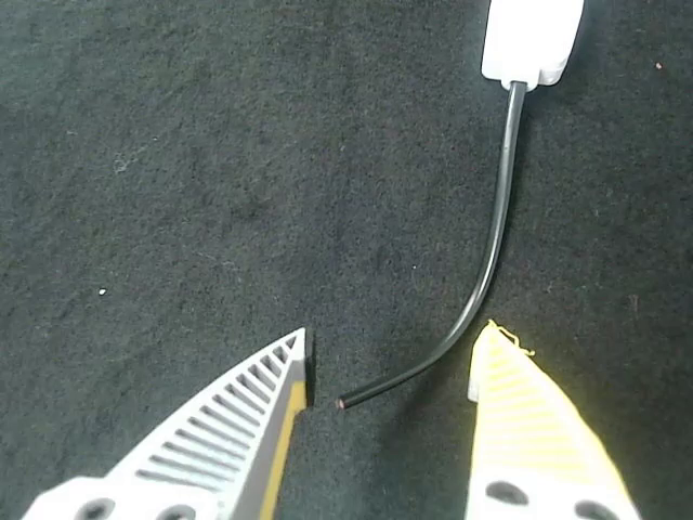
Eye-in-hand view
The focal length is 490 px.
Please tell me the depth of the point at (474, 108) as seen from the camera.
It's roughly 7.0in from the lens.
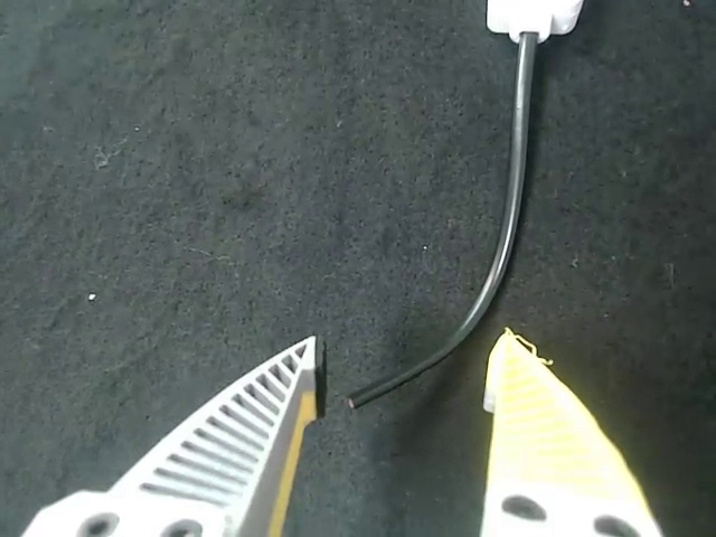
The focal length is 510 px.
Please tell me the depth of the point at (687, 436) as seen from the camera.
It's roughly 5.2in from the lens.
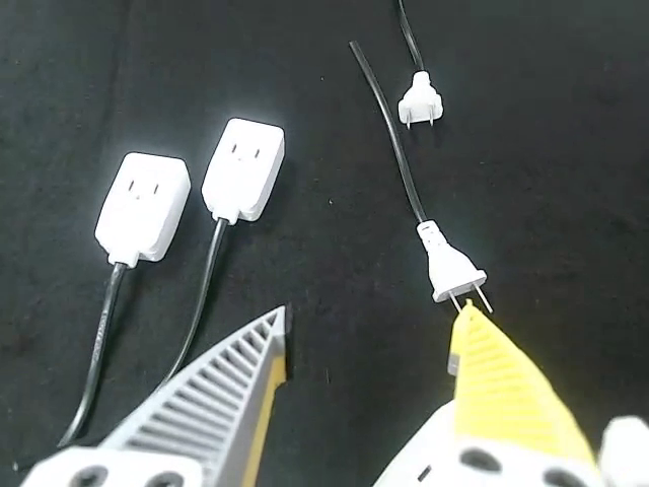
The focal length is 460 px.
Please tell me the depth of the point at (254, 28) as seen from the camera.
It's roughly 11.7in from the lens.
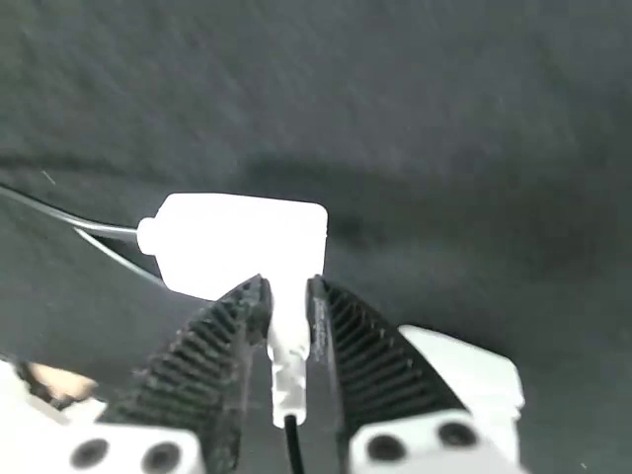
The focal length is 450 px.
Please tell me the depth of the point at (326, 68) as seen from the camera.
It's roughly 5.1in from the lens.
